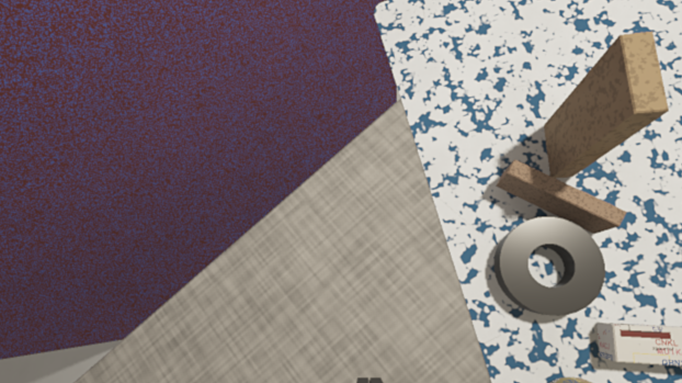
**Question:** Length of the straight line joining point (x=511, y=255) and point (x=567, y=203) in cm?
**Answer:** 5

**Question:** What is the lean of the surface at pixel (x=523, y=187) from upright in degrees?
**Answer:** 1

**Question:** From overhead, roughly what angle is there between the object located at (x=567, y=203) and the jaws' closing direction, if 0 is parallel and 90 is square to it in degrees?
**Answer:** 30

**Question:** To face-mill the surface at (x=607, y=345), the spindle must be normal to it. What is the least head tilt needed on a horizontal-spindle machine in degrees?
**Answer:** 0

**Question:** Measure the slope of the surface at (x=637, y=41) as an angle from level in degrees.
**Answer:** 0

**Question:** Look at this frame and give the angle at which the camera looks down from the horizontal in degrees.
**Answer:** 72

